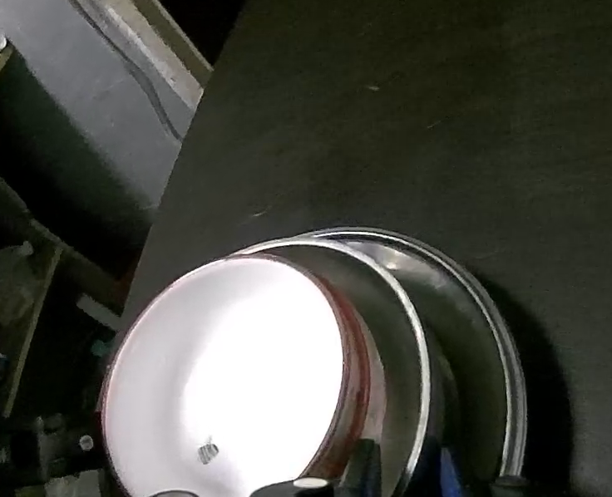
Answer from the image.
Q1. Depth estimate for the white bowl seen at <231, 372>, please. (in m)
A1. Around 0.165m.

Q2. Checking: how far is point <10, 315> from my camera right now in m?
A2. I'd say 1.122m.

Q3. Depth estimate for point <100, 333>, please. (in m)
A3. I'd estimate 1.351m.

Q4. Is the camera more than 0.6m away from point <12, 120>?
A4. yes

